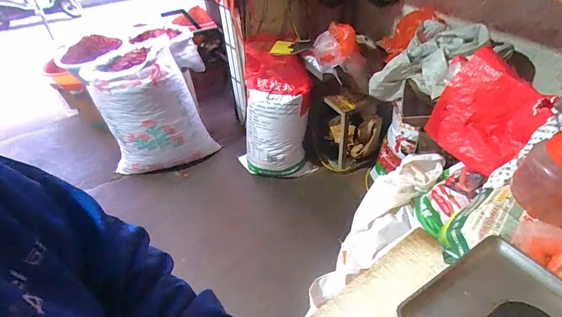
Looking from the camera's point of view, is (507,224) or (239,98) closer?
(507,224)

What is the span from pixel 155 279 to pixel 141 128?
1.487 meters

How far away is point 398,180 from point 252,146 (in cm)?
85.8

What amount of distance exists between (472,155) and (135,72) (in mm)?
1471

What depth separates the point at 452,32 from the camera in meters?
1.117

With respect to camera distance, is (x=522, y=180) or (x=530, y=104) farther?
(x=530, y=104)

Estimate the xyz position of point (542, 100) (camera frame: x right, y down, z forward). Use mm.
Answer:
(663, -148, 817)

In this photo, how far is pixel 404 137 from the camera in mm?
1395

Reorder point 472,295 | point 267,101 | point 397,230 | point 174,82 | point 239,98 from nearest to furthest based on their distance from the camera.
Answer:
1. point 472,295
2. point 397,230
3. point 267,101
4. point 174,82
5. point 239,98

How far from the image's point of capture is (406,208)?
96.4 cm

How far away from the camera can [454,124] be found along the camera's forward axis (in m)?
0.961

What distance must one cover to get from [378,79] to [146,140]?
1.180 meters

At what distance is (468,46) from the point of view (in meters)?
1.067

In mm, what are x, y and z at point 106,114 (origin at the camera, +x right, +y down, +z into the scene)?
(-889, -222, 1640)

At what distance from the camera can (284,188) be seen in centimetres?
177.2

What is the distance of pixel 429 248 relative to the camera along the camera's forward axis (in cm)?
66.1

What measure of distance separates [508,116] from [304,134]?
2.982 feet

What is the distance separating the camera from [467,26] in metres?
1.076

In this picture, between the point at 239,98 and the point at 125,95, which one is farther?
the point at 239,98

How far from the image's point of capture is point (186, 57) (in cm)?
197.1

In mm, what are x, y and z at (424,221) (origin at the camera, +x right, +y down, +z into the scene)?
(391, 171, 880)

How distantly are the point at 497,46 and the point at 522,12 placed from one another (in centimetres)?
22.1

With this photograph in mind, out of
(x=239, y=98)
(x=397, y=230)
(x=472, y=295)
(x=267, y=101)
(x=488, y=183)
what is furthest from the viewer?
(x=239, y=98)
